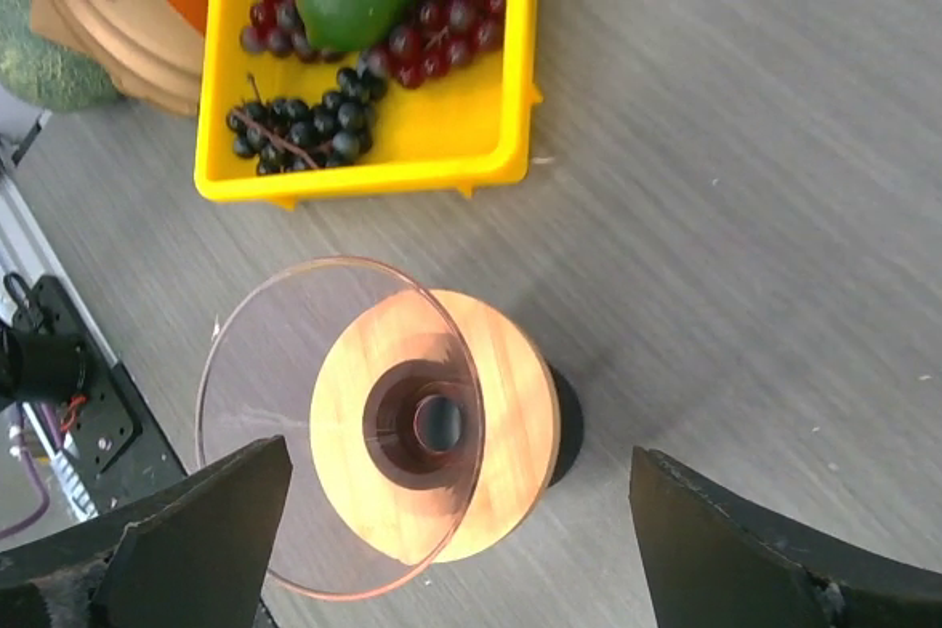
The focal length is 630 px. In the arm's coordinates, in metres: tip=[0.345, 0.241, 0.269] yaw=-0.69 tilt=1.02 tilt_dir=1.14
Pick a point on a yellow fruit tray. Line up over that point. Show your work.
Yellow fruit tray: pixel (452, 135)
Going straight down, the gripper lands at: (624, 448)
Error right in the picture ~ -0.112 m
Error up in the picture ~ 0.215 m
Picture right, in the arm's axes = (cos(yaw), sin(yaw)) = (cos(-0.69), sin(-0.69)) = (0.771, -0.637)
Picture up, in the arm's axes = (-sin(yaw), cos(yaw)) = (0.637, 0.771)
Move = error right * picture right + error up * picture up = -0.112 * (0.771, -0.637) + 0.215 * (0.637, 0.771) = (0.051, 0.237) m
Goal = tip + move = (0.345, 0.241) + (0.051, 0.237) = (0.396, 0.478) m
Length of the move = sqrt(0.051**2 + 0.237**2) = 0.242 m
Lined up already (within 0.02 m)? 0.242 >= 0.02, so no
